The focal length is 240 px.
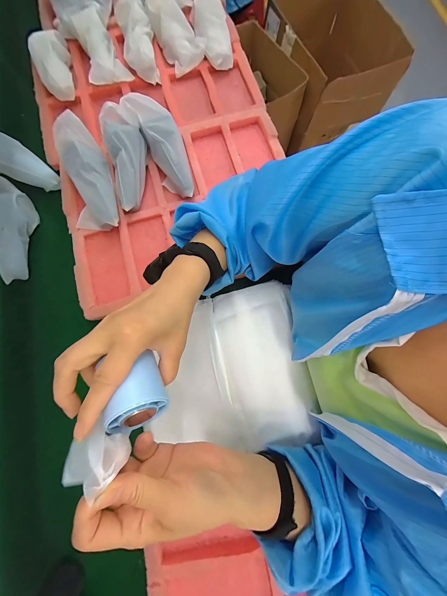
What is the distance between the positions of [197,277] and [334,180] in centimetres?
16.3

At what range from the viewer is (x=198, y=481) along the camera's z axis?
19.2 centimetres

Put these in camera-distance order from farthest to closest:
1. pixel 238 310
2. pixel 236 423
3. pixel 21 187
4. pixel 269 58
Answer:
pixel 269 58, pixel 21 187, pixel 238 310, pixel 236 423

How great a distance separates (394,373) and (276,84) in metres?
1.270

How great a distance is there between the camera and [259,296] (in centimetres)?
39.5

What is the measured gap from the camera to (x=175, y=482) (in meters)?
0.186

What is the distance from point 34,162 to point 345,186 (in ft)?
1.810

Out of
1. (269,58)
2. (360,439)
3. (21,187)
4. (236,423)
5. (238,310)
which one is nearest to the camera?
(360,439)

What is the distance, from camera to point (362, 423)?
231 millimetres

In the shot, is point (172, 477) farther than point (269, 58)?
No

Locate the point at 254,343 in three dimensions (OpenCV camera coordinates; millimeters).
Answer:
(51, 75, 391)

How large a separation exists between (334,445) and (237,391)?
14.8cm

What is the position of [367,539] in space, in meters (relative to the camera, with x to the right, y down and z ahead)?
(0.138, 0.233, 0.227)

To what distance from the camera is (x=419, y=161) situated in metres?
0.158

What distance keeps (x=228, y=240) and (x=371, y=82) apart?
107.3 centimetres

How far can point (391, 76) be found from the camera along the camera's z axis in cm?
88.3

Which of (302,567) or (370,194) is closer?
(370,194)

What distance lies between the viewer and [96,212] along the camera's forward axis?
1.310ft

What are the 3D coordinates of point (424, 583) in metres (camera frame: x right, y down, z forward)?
(0.147, 0.209, 0.172)

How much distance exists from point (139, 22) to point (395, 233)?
695mm

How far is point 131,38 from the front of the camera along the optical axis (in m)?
0.484

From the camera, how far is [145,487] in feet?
0.575
